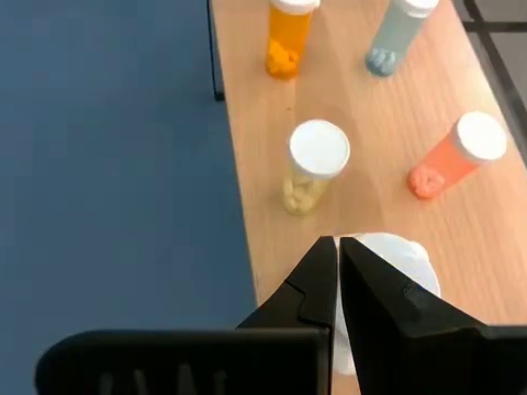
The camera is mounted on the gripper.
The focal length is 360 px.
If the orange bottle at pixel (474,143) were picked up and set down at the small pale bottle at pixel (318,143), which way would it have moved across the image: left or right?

left

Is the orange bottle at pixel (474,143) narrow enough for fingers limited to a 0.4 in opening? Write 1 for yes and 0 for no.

0

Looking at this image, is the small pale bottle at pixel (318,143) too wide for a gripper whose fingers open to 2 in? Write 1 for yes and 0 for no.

0

